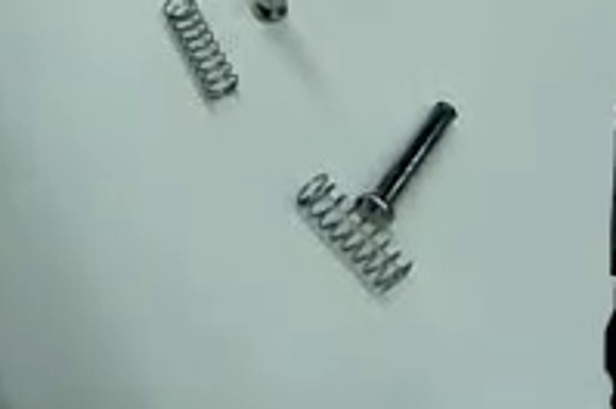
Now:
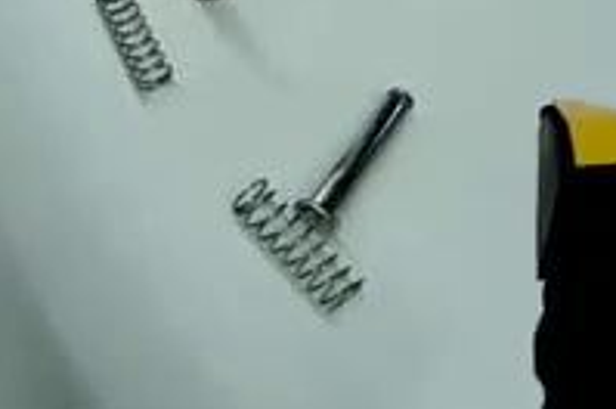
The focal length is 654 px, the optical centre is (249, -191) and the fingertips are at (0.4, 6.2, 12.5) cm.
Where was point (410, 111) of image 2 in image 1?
[454, 121]
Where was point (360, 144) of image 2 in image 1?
[411, 147]
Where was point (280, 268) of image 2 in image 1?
[337, 253]
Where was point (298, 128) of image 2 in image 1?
[352, 134]
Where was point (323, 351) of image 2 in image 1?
[374, 329]
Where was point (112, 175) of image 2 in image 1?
[181, 172]
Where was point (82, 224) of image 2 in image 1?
[151, 216]
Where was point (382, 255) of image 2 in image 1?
[427, 245]
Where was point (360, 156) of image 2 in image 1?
[413, 158]
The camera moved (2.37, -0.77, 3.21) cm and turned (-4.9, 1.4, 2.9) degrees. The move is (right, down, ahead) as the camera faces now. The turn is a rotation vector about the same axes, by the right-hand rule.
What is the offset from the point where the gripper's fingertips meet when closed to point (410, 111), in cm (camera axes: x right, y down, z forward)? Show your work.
Same point in image 1: (454, 121)
Lens distortion: too large to triangulate
Depth by eye ≈ 21.8 cm
Right of the camera ≈ 5.9 cm
Down from the camera ≈ 11.1 cm
From the fingertips = (right, down, depth) − fingertips = (5.9, 11.1, 21.8) − (0.4, 6.2, 12.5) = (5.5, 4.9, 9.3) cm
Would closing now pinch that exact spot? no
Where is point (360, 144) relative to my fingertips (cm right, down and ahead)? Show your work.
Same point in image 1: (411, 147)
Lens distortion: too large to triangulate
Depth by eye ≈ 20.3 cm
Right of the camera ≈ 3.8 cm
Down from the camera ≈ 11.6 cm
From the fingertips = (right, down, depth) − fingertips = (3.8, 11.6, 20.3) − (0.4, 6.2, 12.5) = (3.4, 5.4, 7.8) cm
Would closing now pinch that exact spot? no
